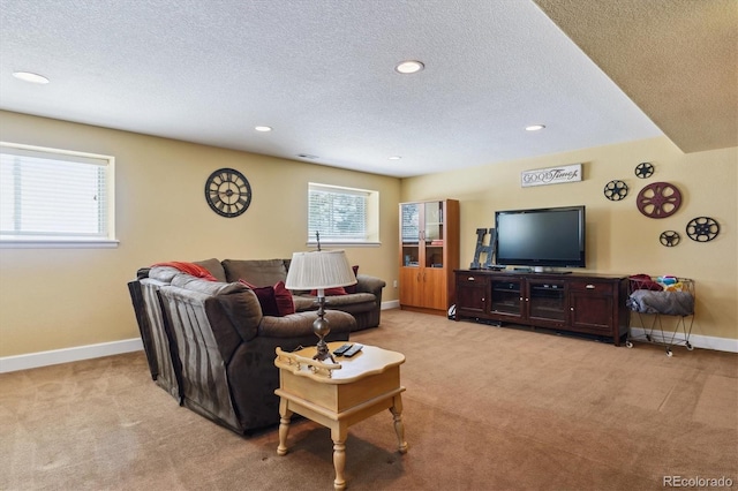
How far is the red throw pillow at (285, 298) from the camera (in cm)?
272.7
